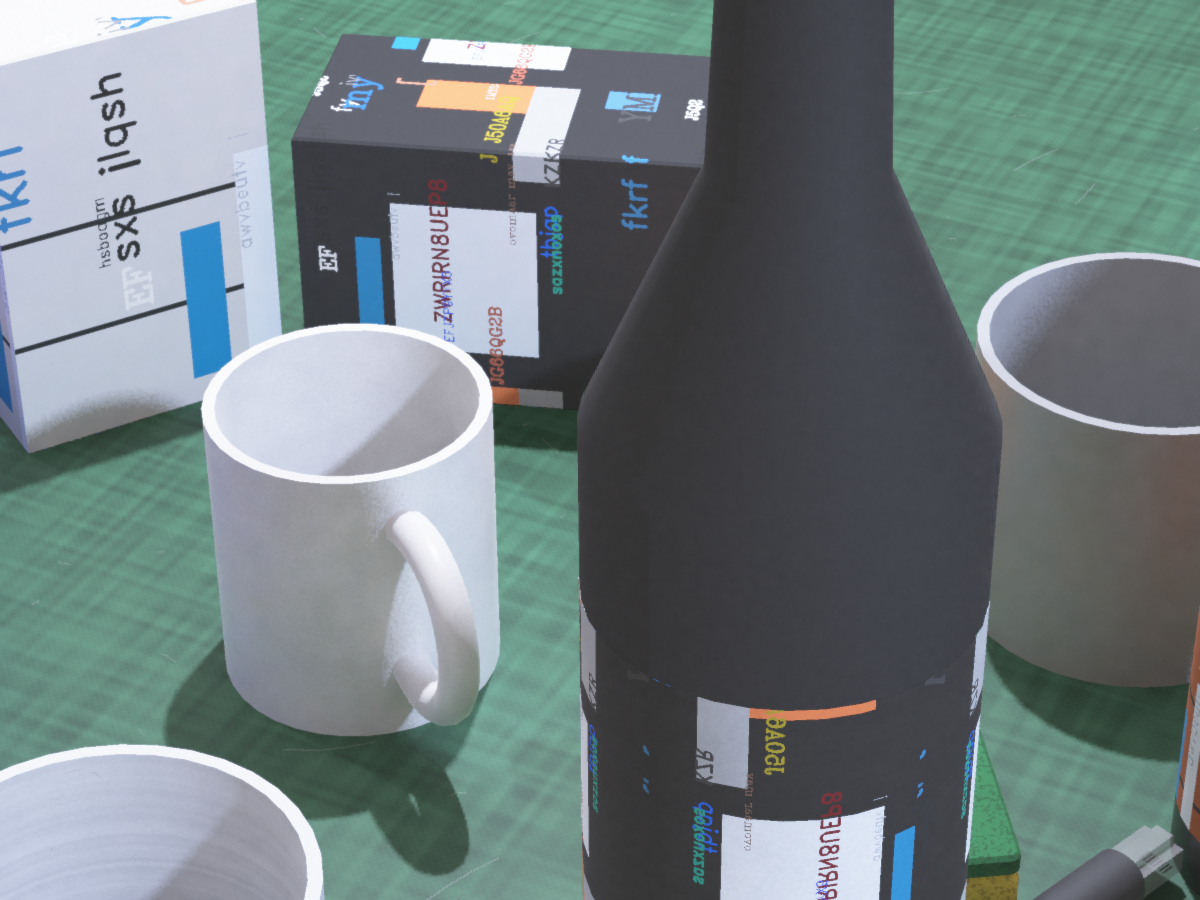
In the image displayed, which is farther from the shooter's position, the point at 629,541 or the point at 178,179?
the point at 178,179

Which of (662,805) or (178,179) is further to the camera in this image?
(178,179)

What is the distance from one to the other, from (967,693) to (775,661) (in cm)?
4.7

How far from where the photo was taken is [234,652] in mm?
772

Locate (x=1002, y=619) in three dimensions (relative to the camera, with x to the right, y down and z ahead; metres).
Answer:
(0.104, 0.044, 0.789)

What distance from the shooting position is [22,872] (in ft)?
2.124

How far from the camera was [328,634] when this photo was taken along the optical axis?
74.7 cm

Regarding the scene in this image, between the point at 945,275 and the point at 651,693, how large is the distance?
0.424 metres

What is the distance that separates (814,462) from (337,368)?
290 millimetres

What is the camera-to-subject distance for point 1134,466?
2.431 ft

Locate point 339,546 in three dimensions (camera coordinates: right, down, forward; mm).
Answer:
(-62, 23, 731)

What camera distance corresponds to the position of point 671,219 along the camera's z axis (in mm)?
844

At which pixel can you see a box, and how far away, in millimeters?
(494, 196), 848 millimeters

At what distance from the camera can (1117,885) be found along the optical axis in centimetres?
69.8

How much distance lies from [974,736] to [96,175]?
1.175ft

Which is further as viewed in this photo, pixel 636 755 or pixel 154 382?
pixel 154 382

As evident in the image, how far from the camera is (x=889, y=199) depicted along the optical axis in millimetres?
513

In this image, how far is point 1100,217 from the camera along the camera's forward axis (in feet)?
3.199
